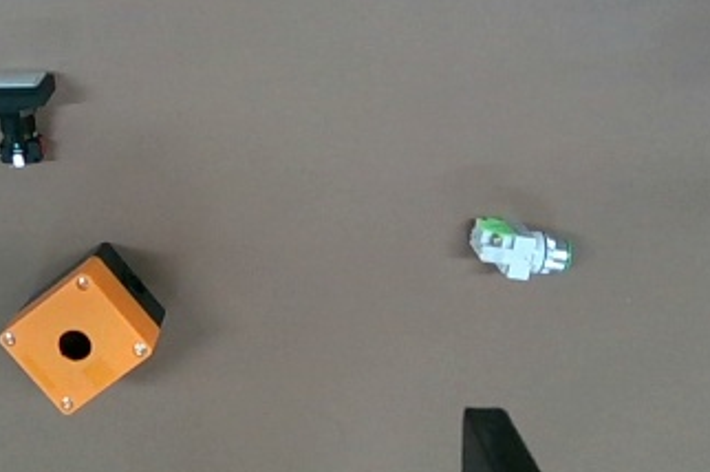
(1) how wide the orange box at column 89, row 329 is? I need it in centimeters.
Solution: 9.5 cm.
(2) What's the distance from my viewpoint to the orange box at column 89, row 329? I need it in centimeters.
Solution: 55.0 cm.
